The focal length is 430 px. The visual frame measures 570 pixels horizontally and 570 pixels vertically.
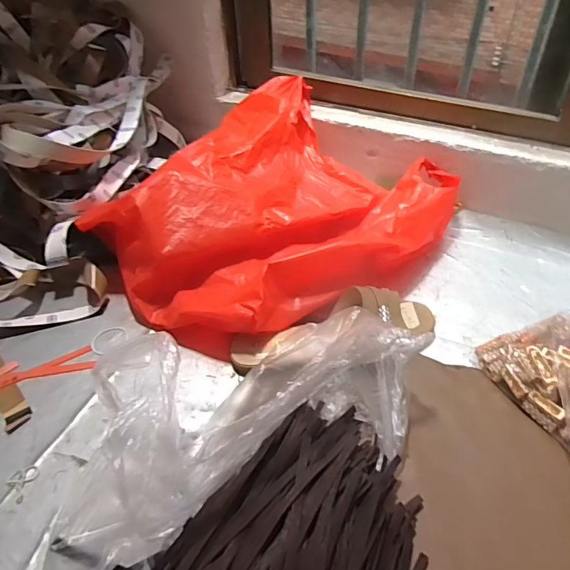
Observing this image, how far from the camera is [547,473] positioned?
401 millimetres

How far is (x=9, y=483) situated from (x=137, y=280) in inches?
8.89

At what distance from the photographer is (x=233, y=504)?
36.7 centimetres

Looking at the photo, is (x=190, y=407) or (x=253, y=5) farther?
(x=253, y=5)

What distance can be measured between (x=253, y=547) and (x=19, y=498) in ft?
0.737

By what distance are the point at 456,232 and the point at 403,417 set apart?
0.369 meters

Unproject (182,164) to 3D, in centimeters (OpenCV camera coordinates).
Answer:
(-12.9, -15.8, 56.3)

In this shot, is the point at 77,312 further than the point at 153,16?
No

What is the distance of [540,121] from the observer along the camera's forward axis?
62.4cm

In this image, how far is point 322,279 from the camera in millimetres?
526

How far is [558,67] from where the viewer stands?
58.8cm

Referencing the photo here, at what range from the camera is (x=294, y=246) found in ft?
1.976

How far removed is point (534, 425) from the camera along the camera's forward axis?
430mm

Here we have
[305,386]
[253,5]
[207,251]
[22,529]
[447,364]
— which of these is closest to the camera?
[305,386]

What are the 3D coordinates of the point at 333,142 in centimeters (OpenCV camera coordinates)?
(9.0, -26.0, 75.4)

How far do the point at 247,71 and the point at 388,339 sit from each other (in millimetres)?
639

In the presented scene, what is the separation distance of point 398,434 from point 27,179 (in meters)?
0.572

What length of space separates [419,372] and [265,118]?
45.2cm

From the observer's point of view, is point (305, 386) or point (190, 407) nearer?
point (305, 386)

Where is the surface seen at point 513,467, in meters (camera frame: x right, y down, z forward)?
(0.221, 0.174, 0.408)

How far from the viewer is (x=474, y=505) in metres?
0.388

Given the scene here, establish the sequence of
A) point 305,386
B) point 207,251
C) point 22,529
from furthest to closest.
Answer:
point 207,251 → point 22,529 → point 305,386

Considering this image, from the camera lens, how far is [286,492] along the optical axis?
0.357 m
